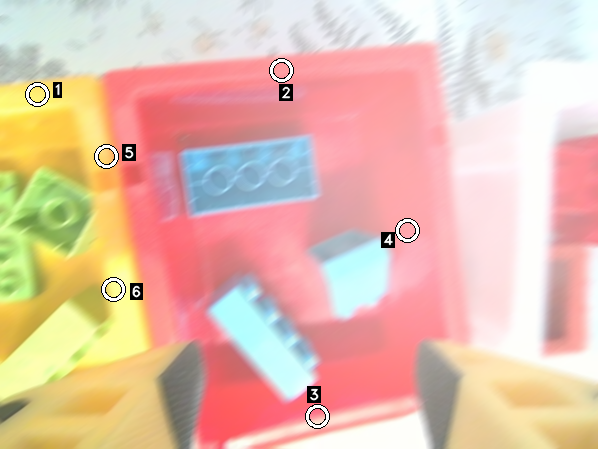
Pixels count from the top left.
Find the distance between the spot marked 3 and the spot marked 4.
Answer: 10.1 cm
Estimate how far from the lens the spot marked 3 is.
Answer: 17.7 cm
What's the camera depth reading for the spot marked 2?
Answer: 12.7 cm
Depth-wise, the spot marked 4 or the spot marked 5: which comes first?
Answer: The spot marked 5
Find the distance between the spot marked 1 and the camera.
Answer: 11.7 cm
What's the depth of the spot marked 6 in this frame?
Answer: 12.5 cm
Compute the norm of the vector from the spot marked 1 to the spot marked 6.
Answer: 6.9 cm
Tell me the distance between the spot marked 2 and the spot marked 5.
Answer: 6.6 cm
